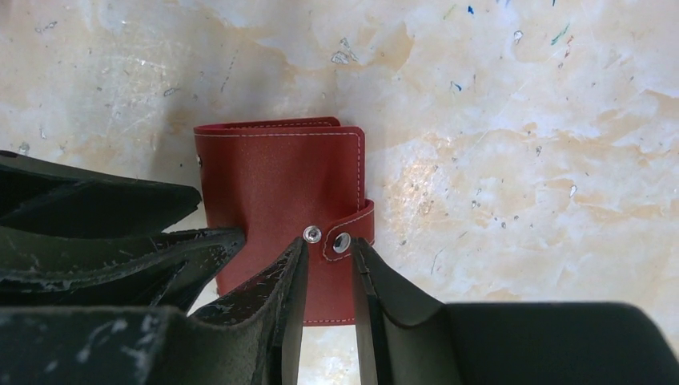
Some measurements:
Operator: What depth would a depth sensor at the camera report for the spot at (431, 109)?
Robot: 17.1 centimeters
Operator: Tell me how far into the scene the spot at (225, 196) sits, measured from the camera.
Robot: 16.6 centimeters
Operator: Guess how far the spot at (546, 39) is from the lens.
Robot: 16.2 centimeters
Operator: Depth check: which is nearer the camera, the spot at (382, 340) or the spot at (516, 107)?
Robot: The spot at (382, 340)
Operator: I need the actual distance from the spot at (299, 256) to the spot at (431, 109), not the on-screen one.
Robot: 10.1 centimeters
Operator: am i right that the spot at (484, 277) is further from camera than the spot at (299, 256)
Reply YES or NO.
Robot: YES
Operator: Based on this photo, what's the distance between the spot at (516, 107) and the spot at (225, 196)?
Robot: 14.9 centimeters
